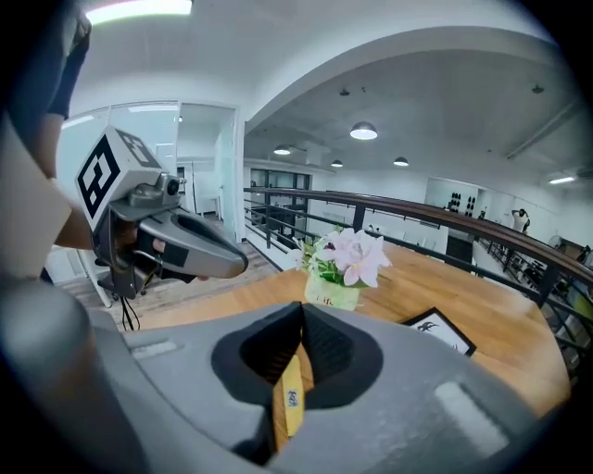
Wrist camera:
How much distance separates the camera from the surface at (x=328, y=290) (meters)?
0.269

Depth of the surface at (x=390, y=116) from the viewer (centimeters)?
266.9

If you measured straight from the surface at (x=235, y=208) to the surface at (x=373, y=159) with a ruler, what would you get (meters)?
5.538

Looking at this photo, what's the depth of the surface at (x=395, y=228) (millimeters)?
4684

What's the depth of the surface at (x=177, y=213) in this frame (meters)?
0.127

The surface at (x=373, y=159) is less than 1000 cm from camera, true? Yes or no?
Yes

